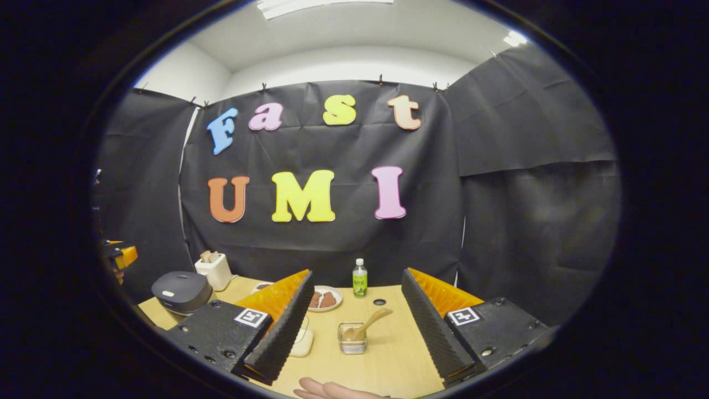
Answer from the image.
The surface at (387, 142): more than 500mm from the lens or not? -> Yes
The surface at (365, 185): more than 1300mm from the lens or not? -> No
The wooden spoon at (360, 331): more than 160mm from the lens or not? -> Yes
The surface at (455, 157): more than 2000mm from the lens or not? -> No
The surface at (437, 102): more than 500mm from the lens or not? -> Yes
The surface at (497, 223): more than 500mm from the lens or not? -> Yes
